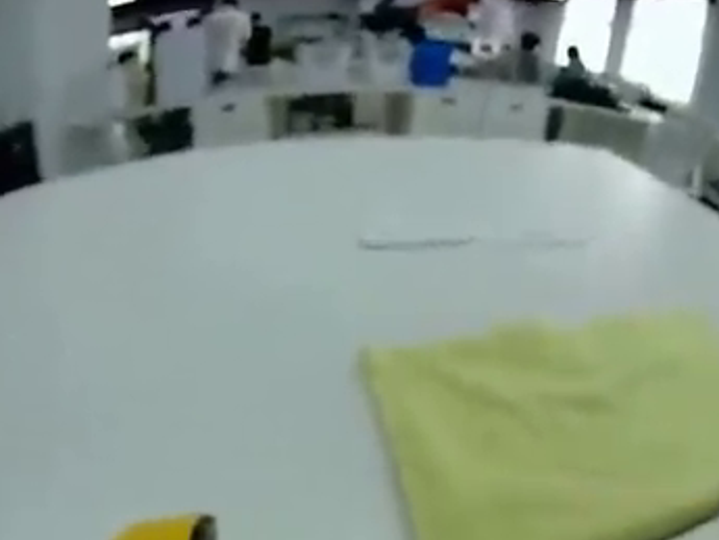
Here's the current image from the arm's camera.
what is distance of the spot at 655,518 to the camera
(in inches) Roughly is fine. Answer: 8 inches
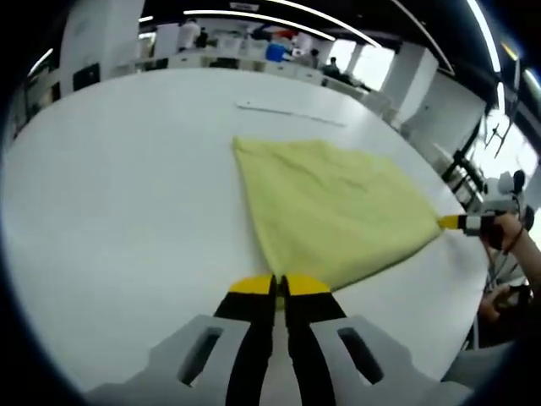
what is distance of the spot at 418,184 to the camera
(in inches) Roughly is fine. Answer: 13 inches
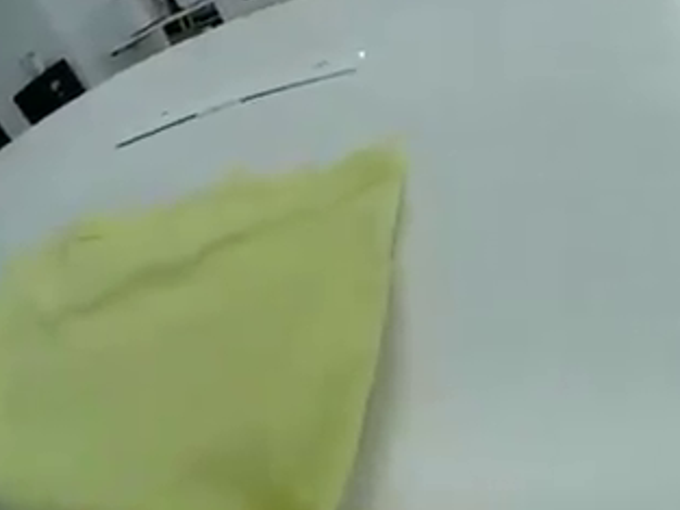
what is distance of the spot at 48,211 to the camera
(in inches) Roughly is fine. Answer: 17 inches
